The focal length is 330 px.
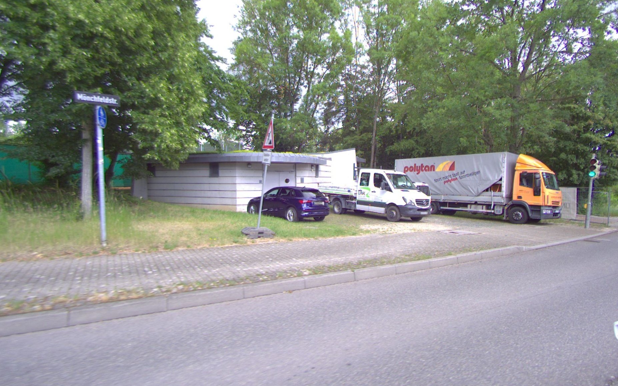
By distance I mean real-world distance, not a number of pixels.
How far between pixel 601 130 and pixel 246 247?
30.6 meters

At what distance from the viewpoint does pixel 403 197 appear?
14.2m

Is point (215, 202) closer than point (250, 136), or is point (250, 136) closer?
point (215, 202)

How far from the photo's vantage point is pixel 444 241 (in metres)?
8.73

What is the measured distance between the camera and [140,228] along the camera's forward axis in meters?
7.13

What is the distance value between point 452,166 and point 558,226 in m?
5.95

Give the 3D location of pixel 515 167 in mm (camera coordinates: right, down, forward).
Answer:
(10494, -1237, 16602)

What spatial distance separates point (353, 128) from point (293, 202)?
28179 mm

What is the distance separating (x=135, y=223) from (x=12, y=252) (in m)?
2.75

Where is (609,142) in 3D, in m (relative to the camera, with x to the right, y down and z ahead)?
(21.91, -3.53, 23.76)

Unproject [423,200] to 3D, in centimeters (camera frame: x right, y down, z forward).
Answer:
(512, 34, 1465)

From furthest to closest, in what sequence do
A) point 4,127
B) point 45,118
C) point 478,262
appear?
point 4,127
point 45,118
point 478,262

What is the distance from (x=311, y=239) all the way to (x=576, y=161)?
27.9 metres

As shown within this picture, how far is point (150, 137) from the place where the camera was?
8113 millimetres

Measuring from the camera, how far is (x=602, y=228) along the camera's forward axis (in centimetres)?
1481

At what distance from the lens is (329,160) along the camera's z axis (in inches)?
932

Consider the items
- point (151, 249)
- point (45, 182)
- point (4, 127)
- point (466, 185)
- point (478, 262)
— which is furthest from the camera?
point (4, 127)

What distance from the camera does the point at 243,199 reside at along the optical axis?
17881 millimetres

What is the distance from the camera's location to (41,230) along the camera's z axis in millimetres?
6471

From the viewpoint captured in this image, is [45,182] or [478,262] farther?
[45,182]

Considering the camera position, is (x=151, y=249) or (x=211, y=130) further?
(x=211, y=130)

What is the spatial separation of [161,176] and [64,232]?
13.4 m

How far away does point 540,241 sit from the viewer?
10.1 metres
